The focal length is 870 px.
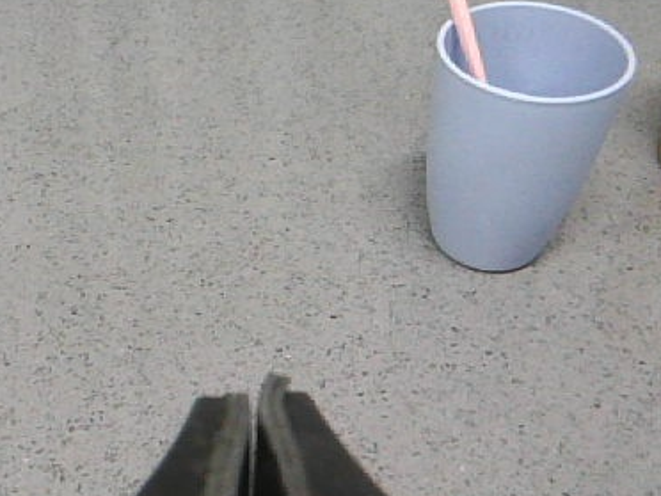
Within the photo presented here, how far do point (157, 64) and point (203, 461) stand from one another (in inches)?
18.51

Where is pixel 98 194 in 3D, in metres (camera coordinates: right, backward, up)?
(-0.120, -0.443, 0.028)

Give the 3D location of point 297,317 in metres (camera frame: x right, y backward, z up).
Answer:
(-0.015, -0.391, -0.031)

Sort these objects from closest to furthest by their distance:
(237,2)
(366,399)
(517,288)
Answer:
(366,399) → (517,288) → (237,2)

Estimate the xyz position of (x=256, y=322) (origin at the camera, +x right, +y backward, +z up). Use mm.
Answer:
(-33, -387, -33)

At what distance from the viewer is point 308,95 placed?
1.710ft

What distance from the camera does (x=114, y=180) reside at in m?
0.452

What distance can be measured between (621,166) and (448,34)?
6.30 inches

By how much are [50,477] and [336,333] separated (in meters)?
0.134

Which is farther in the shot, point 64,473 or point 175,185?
point 175,185

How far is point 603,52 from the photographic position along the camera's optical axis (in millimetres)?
380

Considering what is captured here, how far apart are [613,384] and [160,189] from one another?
23.5cm

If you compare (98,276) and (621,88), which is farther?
(98,276)

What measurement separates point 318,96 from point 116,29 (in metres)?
0.150

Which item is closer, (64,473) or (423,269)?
(64,473)

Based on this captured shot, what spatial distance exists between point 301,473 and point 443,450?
0.860ft

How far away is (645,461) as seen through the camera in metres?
0.350

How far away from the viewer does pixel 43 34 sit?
554 millimetres

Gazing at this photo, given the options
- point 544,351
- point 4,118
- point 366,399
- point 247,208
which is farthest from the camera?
point 4,118

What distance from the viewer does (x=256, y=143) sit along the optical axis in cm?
48.4

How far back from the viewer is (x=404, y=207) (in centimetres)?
45.0

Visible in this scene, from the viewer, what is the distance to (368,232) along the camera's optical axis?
0.435 metres

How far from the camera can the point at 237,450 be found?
101 millimetres
